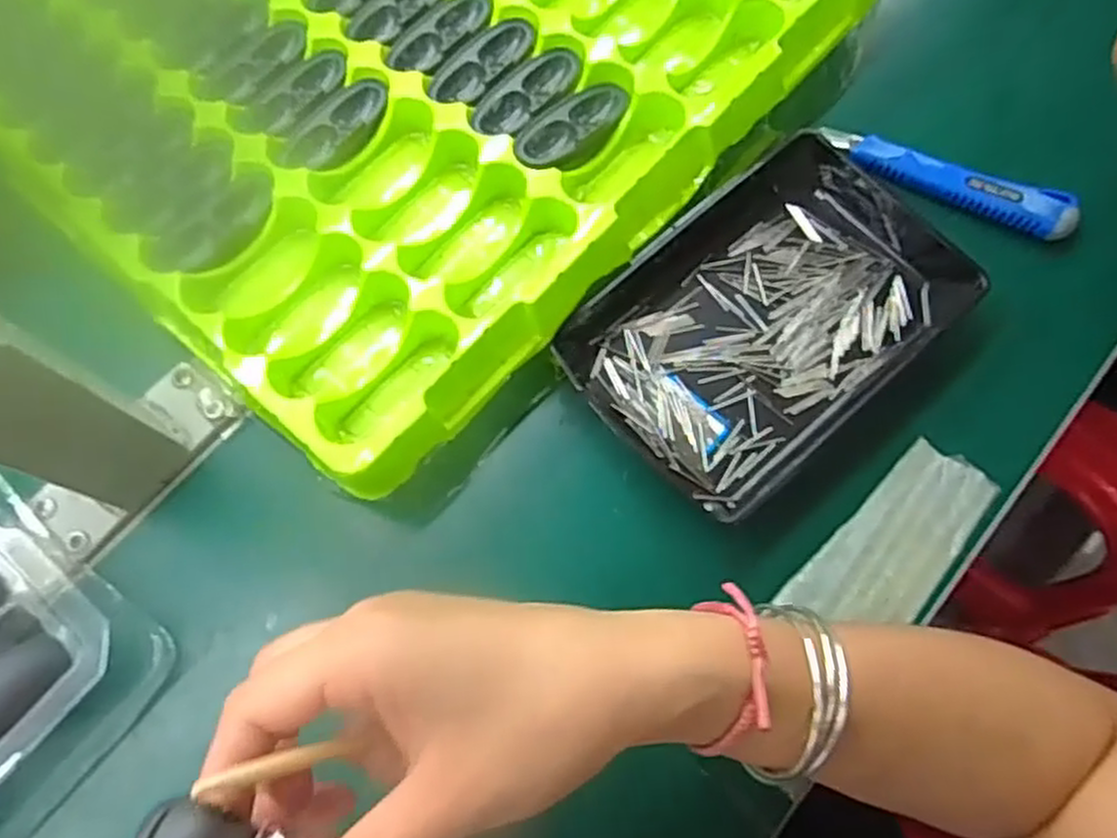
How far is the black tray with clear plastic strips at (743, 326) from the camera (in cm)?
37.5
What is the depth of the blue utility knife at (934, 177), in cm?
39.4
